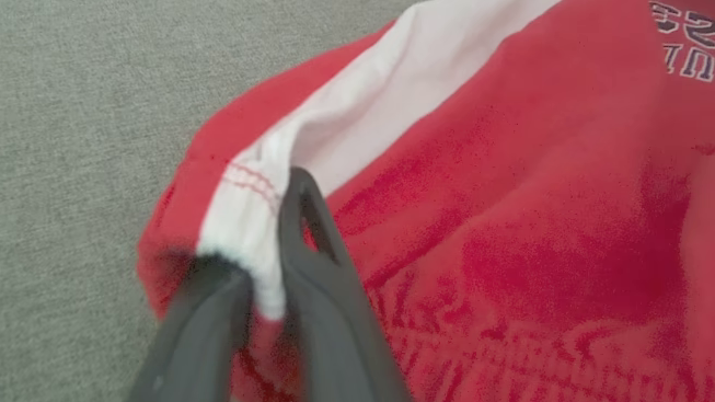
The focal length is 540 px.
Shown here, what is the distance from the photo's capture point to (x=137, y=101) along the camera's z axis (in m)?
0.178

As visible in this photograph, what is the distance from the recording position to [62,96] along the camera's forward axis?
171mm

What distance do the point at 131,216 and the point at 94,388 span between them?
0.050m

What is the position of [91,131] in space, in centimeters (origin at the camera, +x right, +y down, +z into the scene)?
(-8.8, -2.3, 16.3)

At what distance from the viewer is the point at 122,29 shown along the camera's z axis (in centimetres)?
20.6

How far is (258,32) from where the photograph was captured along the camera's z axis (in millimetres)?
226

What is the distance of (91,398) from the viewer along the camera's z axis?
4.50 inches

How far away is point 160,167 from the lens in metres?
0.161

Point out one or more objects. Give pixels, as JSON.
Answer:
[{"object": "garment", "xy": [601, 213]}]

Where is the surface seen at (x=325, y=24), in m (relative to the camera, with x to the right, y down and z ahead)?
(-0.015, -0.082, 0.242)

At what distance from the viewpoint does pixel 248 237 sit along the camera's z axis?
0.262ft

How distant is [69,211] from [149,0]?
13.0 centimetres

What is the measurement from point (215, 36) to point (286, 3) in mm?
50

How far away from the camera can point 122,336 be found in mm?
124
